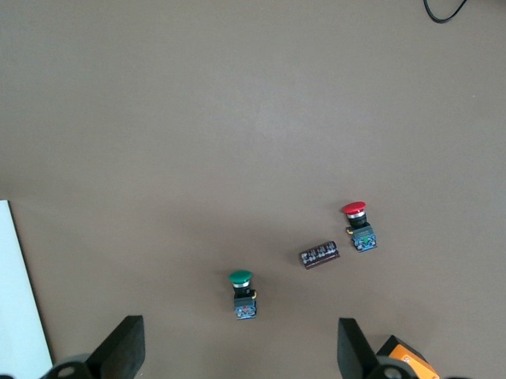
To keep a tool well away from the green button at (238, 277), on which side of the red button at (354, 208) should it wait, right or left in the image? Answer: Right
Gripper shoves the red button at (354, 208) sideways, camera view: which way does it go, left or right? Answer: Right
